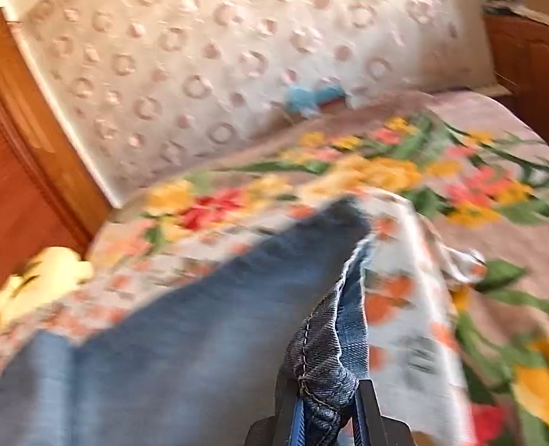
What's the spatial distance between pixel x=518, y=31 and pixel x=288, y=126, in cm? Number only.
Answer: 131.7
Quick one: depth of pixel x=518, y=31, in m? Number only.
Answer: 1.249
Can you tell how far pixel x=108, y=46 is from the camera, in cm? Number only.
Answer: 178.3
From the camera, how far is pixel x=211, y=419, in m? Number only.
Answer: 0.197
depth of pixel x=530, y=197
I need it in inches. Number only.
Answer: 24.6
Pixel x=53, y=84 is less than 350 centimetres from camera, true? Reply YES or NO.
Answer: YES.
